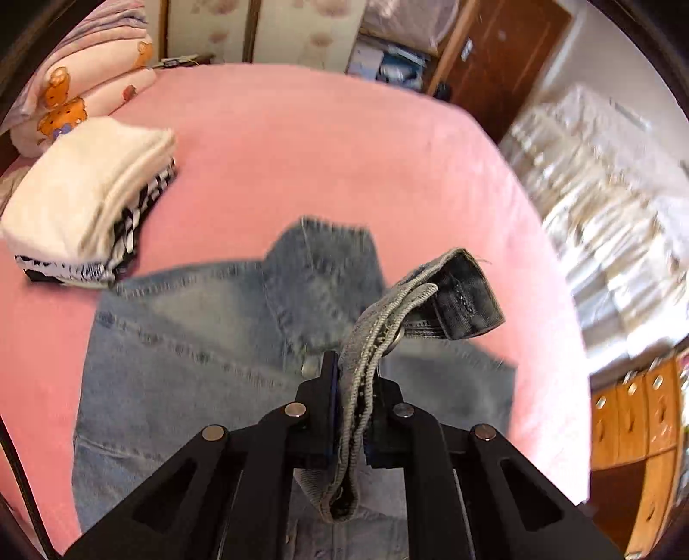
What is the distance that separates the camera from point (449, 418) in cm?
26.4

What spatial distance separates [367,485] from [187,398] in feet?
0.643

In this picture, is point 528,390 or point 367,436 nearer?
point 367,436

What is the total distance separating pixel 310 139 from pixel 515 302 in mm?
496

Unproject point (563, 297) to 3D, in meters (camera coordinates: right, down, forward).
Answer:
(0.470, 0.014, 0.427)

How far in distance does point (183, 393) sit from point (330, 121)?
623 mm

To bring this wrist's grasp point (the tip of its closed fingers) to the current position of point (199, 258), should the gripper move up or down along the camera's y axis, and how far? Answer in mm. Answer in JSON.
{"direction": "up", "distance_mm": 76}

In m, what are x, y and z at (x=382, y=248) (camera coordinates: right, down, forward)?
(0.054, -0.060, 0.367)

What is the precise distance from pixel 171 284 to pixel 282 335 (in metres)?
0.150

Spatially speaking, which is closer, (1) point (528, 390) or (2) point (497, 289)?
(1) point (528, 390)

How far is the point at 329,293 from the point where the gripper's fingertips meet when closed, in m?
0.157

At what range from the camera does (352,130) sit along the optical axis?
1.774 ft

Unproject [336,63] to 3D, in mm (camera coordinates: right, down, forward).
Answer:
(-46, -1511, 1279)

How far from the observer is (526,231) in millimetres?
502

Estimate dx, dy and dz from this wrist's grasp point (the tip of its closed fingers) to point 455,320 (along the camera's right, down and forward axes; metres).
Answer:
(0.061, -0.019, 0.006)

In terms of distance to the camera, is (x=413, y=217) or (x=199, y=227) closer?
(x=199, y=227)

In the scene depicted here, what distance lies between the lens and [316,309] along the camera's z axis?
0.283 metres

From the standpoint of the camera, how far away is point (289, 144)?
0.457 meters

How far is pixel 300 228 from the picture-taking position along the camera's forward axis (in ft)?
0.998

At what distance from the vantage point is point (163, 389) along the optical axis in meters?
0.205

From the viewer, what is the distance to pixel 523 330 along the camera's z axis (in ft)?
1.163

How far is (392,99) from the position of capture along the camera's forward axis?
755 millimetres

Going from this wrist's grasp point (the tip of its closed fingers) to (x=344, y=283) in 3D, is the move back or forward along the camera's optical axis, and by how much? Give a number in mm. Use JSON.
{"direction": "forward", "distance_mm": 151}

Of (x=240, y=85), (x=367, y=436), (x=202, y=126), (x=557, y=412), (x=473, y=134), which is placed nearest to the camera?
(x=367, y=436)

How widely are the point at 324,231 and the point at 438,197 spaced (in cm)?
28.1

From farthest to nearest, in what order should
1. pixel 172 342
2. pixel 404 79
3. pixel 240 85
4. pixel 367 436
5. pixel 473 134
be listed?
1. pixel 404 79
2. pixel 473 134
3. pixel 240 85
4. pixel 172 342
5. pixel 367 436

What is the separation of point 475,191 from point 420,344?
420mm
